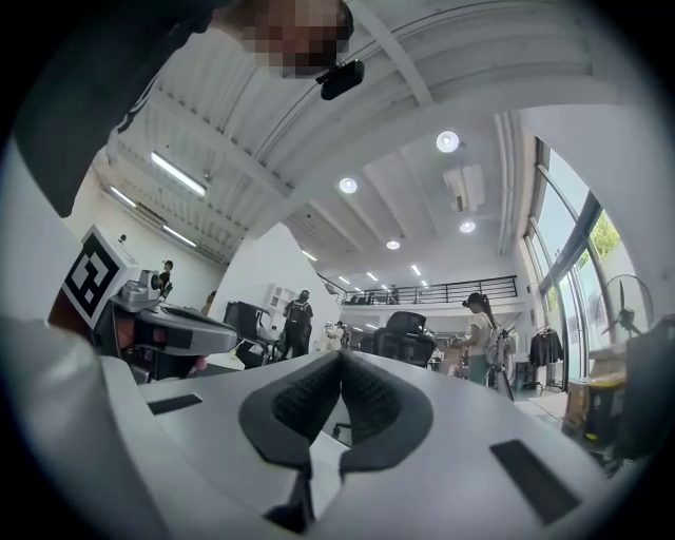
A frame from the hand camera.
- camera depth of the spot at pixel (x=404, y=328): 1.19m.
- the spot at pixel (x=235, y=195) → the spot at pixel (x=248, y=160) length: 0.87m.
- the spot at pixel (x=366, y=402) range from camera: 0.08m.
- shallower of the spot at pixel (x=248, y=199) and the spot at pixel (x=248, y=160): The spot at pixel (x=248, y=160).
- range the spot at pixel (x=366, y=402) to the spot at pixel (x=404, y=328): 1.28m.
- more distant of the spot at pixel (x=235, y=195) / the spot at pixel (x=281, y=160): The spot at pixel (x=235, y=195).
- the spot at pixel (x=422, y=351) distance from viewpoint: 1.12m.
